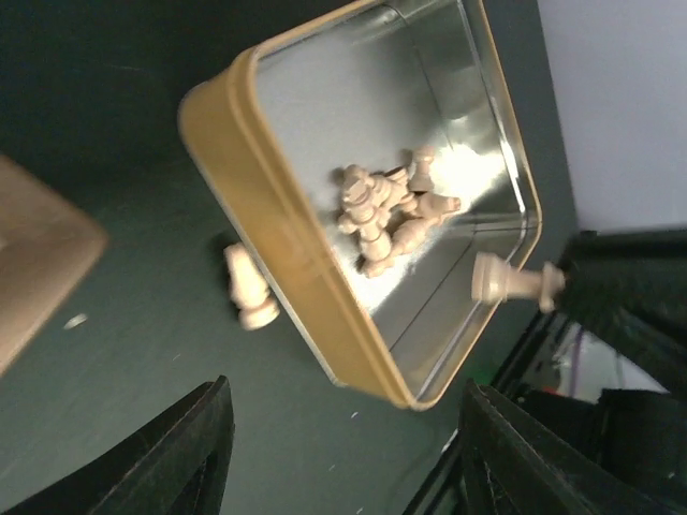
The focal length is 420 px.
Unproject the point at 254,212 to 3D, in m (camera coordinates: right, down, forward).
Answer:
(-0.039, -0.021, 0.183)

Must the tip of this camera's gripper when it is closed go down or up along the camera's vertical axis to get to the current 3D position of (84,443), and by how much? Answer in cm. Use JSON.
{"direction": "down", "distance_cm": 3.5}

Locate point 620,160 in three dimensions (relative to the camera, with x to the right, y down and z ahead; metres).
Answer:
(0.330, -0.120, 0.499)

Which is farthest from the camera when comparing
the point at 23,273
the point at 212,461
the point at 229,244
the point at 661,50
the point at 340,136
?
the point at 661,50

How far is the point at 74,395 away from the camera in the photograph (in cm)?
15.2

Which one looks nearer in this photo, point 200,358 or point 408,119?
point 200,358

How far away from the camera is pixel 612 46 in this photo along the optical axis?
451 millimetres

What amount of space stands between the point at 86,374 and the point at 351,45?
21.3cm

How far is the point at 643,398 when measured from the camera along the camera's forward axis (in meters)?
0.297

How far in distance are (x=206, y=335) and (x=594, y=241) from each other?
0.156 m

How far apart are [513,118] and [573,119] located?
29.9 cm

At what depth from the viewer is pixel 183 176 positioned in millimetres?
179

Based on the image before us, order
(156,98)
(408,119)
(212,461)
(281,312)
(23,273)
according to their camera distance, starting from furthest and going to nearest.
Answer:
1. (408,119)
2. (281,312)
3. (156,98)
4. (23,273)
5. (212,461)

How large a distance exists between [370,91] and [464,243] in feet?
0.454

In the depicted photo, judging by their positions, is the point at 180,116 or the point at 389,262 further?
the point at 389,262

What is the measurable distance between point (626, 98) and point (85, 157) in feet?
1.758

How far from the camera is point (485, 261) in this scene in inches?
5.53

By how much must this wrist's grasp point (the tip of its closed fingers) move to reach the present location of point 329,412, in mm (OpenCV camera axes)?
(-10, 53, 143)

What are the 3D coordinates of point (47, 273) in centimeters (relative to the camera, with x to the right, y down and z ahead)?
(-9.0, 0.4, 12.6)

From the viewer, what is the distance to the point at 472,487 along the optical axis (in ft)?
0.278

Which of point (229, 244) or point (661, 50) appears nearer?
point (229, 244)

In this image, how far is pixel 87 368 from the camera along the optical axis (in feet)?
0.509

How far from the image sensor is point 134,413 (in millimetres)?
167

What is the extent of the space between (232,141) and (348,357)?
0.115 meters

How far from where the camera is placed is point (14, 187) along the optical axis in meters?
0.120

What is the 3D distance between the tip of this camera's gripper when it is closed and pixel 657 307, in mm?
88

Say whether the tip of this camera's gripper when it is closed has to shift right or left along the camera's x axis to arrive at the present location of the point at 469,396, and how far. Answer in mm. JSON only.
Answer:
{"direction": "right", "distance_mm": 26}
